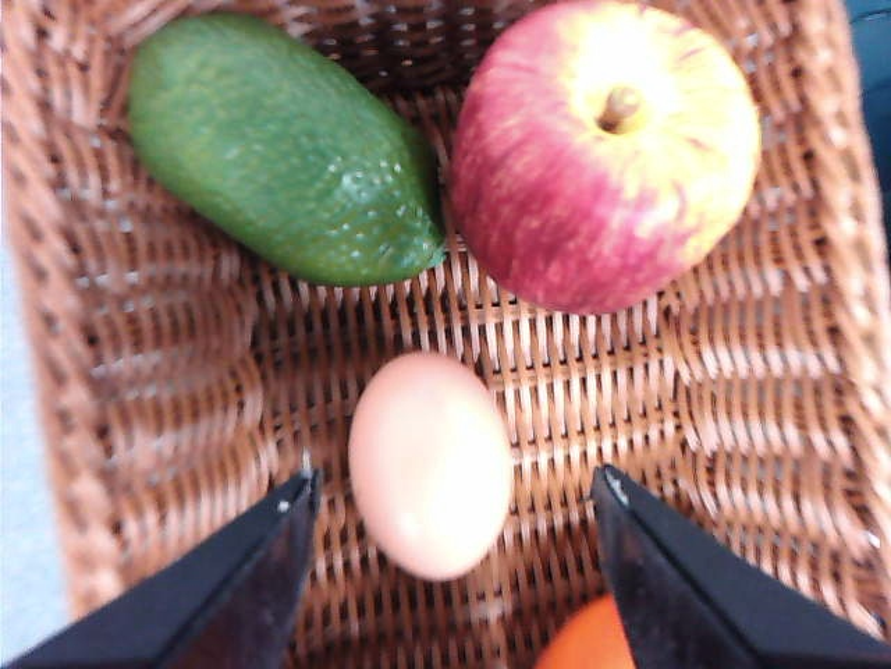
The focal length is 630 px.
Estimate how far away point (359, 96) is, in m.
0.149
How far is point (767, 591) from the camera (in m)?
0.082
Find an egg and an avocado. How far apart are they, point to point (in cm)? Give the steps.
Egg: pixel (432, 463), depth ≈ 15.8 cm
Avocado: pixel (252, 126), depth ≈ 13.9 cm
Difference in the image plane ≈ 8.7 cm
Depth difference = 15.8 - 13.9 = 1.9 cm
Straight-line distance = √(difference in the image plane² + depth difference²) = √(8.7² + 1.9²) = 8.9 cm
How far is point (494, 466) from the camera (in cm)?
16.5
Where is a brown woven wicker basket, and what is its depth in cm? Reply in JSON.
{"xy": [192, 365], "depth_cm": 16.9}
